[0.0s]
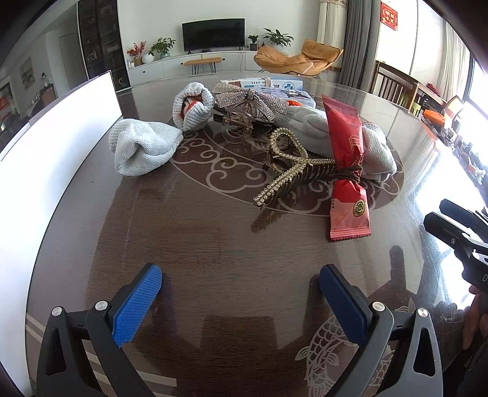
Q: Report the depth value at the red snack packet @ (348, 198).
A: 12 cm.
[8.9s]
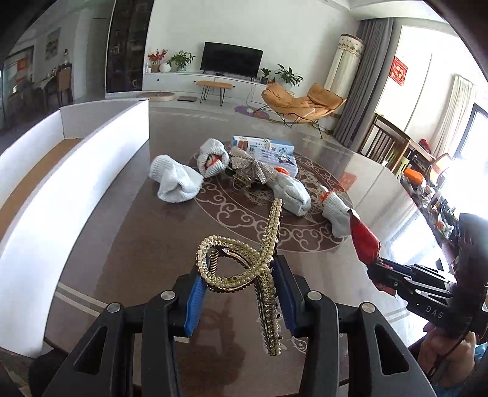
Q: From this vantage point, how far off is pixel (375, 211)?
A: 41 cm.
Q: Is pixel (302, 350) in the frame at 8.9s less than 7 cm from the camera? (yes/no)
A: No.
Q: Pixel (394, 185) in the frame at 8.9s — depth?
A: 60 cm.
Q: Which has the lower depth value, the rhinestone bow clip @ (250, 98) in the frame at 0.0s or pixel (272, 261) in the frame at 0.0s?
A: Pixel (272, 261) in the frame at 0.0s.
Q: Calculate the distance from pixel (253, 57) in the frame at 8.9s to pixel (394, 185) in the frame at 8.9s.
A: 268 cm.
